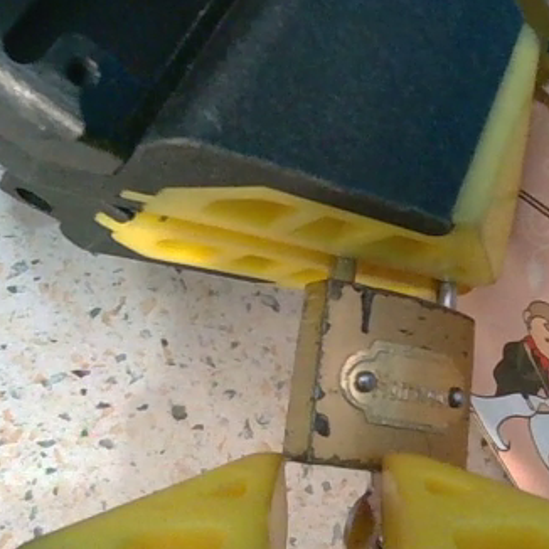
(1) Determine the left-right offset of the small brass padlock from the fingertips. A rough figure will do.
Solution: Right: 7 mm
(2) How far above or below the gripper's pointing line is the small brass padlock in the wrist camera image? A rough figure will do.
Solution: Up: 14 mm
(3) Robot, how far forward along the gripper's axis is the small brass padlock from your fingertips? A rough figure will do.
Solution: Approximately 11 mm
